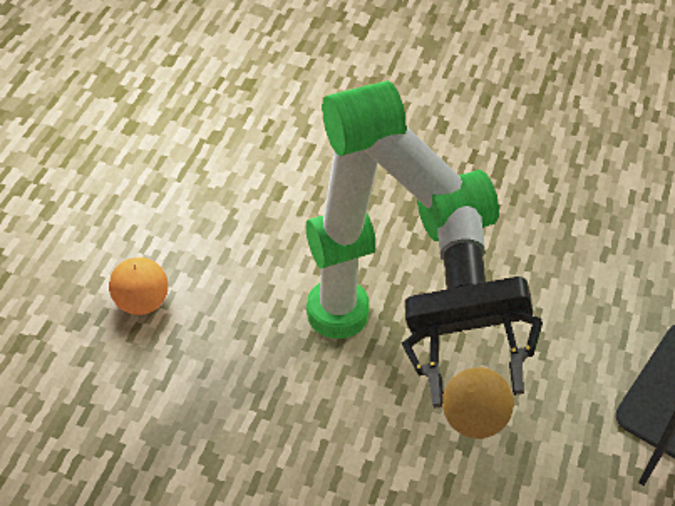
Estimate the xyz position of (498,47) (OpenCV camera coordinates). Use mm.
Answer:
(303, -386, 1969)

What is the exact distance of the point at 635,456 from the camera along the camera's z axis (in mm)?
1404

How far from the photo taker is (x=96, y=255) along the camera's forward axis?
1.616 meters

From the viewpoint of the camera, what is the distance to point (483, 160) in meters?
1.772

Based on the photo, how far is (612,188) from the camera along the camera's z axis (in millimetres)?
1736

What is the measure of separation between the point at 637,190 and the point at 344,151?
75.1cm

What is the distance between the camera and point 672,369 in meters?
1.487

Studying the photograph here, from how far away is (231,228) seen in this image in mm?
1658

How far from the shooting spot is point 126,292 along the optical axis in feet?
4.891

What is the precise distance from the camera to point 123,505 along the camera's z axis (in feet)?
4.420

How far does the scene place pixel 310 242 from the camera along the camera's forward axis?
4.677 ft

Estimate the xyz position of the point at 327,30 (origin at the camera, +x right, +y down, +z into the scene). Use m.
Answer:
(-0.017, -0.416, 1.986)

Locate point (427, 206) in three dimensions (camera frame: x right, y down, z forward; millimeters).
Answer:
(107, -54, 1230)
